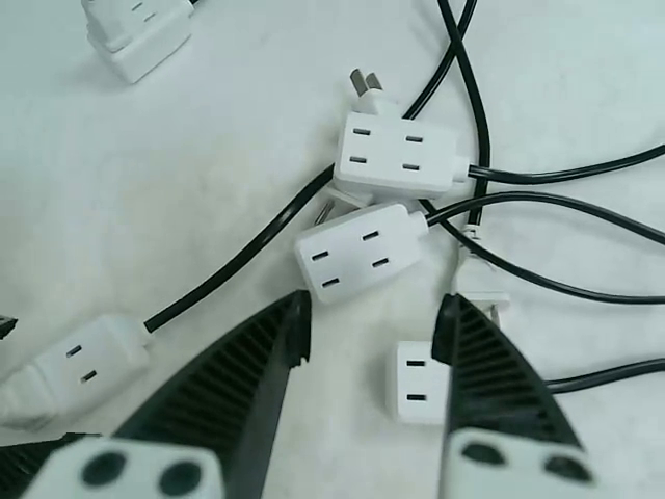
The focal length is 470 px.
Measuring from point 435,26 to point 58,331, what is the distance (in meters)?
0.241

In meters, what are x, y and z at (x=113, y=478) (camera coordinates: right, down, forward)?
(-0.034, 0.033, 0.069)

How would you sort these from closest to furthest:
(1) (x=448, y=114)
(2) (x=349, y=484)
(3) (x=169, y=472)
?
(3) (x=169, y=472)
(2) (x=349, y=484)
(1) (x=448, y=114)

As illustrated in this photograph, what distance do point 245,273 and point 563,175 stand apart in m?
0.150

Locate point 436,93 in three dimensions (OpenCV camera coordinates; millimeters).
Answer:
(47, -80, 239)

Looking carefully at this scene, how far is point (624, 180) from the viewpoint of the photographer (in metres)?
0.213

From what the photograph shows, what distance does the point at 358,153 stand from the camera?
19.2 centimetres

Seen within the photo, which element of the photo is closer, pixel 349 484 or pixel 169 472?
pixel 169 472

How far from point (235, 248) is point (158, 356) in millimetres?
57

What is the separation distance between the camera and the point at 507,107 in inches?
9.12

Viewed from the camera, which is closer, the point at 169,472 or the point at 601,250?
the point at 169,472

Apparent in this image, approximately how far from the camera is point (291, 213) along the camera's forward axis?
0.206m

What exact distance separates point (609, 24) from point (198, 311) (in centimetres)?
25.2

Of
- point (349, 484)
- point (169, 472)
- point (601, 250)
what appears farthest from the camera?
point (601, 250)

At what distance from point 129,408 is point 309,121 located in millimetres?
156

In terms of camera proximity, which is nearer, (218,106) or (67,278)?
(67,278)

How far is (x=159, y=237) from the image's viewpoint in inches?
8.81

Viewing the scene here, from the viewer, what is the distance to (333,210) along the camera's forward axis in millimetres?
218

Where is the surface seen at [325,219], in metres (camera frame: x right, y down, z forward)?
(-0.008, -0.014, 0.218)

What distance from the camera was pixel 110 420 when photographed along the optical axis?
197 mm

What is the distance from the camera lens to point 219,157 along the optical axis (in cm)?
23.6

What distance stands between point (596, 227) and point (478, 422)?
6.15 inches

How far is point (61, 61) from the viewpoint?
0.881 feet
